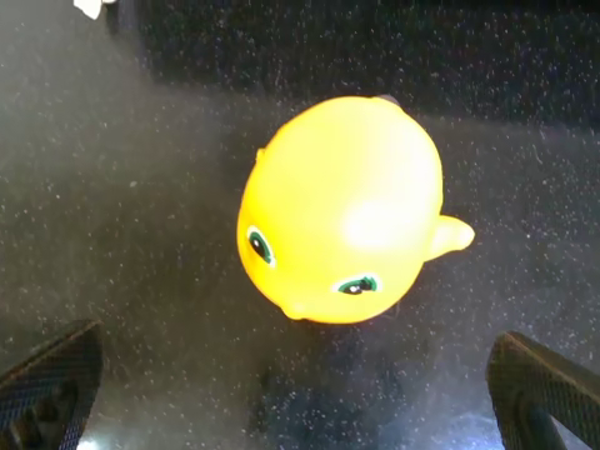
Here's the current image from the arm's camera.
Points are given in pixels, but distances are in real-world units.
Work out how far point (593,405) is from point (163,130). -> 26.8 centimeters.
Need depth of point (163,130) from the camera. -> 27.5 centimeters.
point (305,99) vs point (149,349), which is further away -> Point (305,99).
